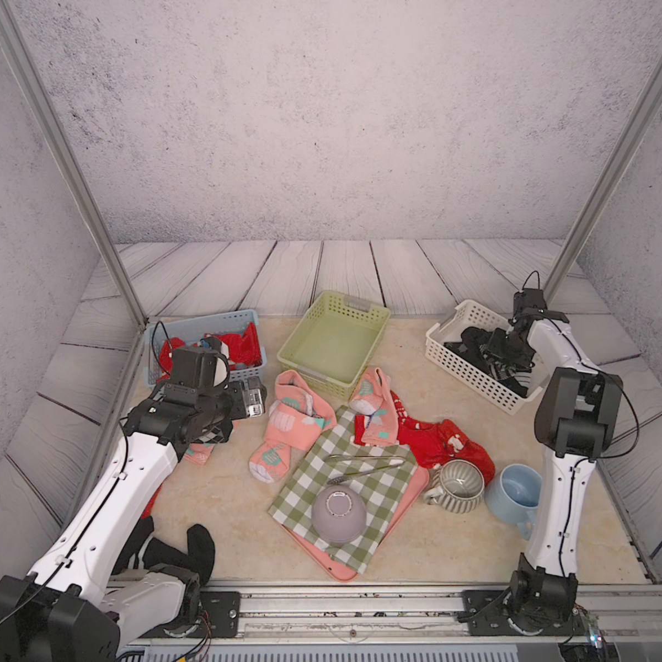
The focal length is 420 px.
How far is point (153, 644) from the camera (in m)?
0.72
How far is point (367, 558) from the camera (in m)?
0.80
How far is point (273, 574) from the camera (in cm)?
79.9
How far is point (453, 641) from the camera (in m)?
0.73
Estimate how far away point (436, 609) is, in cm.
75.9
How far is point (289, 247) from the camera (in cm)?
110.2
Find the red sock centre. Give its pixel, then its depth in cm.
(430, 447), 91.6 cm
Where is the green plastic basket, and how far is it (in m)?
(332, 338), 1.196 m
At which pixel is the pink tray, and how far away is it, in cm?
(417, 486), 89.5 cm
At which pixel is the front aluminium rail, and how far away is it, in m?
(298, 610), 0.760 m
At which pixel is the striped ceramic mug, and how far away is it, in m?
(458, 485), 0.900 m
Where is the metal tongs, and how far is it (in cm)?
(383, 462), 93.2 cm
